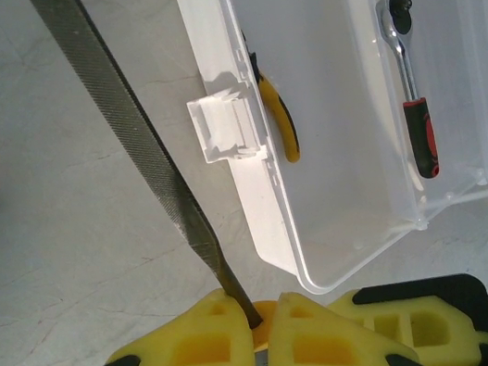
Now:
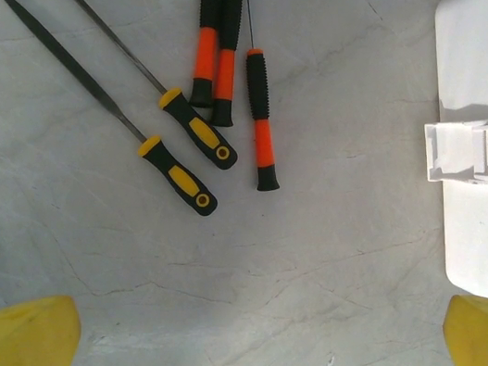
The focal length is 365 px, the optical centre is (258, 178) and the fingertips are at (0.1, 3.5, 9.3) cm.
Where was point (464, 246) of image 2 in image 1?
[259, 224]
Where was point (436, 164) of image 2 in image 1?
[211, 143]
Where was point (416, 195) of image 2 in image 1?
[201, 181]
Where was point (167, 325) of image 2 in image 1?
out of view
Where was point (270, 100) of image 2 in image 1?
out of view
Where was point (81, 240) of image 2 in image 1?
out of view
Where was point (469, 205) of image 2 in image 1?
[249, 180]
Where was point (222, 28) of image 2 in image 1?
out of view
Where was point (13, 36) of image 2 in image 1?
out of view
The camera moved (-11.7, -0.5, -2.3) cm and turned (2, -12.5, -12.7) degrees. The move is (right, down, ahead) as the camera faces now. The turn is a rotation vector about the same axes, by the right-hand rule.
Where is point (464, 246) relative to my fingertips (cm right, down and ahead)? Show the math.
Match in image 1: (259, 224)
Lens distortion: small
Corrected for the turn = (259, 224) rotated by (-2, 12.5, 12.7) degrees = (327, 246)
Disparity in x = 327 − 464 = -137 px
Pixels from centre = 327 − 258 = 69 px
Depth = (focal length × move right − pixels from centre × move ahead) / disparity = (365 × (-11.7) − 69 × (-2.3)) / (-137) = (-4270.5 − (-158.7)) / (-137) = -4111.8 / (-137) = 30.0 cm
Right of the camera ≈ 17.1 cm
Down from the camera ≈ 5.7 cm
From the fingertips = (right, down, depth) − fingertips = (17.1, 5.7, 30.0) − (0.1, 3.5, 9.3) = (17.0, 2.2, 20.7) cm
Would the fingertips close on that exact spot? no
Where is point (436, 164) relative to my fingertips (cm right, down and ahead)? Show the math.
Match in image 1: (211, 143)
Lens distortion: small
Corrected for the turn = (211, 143) rotated by (-2, 12.5, 12.7) degrees = (298, 155)
Disparity in x = 298 − 436 = -138 px
Pixels from centre = 298 − 258 = 40 px
Depth = (focal length × move right − pixels from centre × move ahead) / disparity = (365 × (-11.7) − 40 × (-2.3)) / (-138) = (-4270.5 − (-92)) / (-138) = -4178.5 / (-138) = 30.3 cm
Right of the camera = (x − centre x) × depth / focal length = (436 − 258) × 30.3 / 365 = 14.8 cm
Down from the camera = (y − centre y) × depth / focal length = (164 − 178) × 30.3 / 365 = -1.2 cm
From the fingertips = (right, down, depth) − fingertips = (14.8, -1.2, 30.3) − (0.1, 3.5, 9.3) = (14.7, -4.7, 21.0) cm
Would the fingertips close on that exact spot? no
